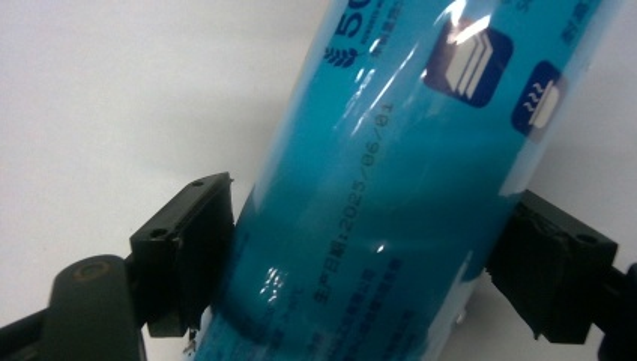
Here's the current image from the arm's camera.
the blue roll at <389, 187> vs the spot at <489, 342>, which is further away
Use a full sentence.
Given the blue roll at <389, 187> and the spot at <489, 342>, the farther one from the lens is the spot at <489, 342>.
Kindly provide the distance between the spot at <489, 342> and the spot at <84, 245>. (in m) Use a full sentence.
The distance from the spot at <489, 342> to the spot at <84, 245> is 0.173 m.
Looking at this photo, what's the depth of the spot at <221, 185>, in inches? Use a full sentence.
The spot at <221, 185> is at a depth of 3.5 in.
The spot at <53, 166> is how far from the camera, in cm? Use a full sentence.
From the lens, the spot at <53, 166> is about 15.1 cm away.
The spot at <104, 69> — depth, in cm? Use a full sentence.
Along the camera's viewing axis, the spot at <104, 69> is 14.2 cm out.
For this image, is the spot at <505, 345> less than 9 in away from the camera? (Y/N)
Y
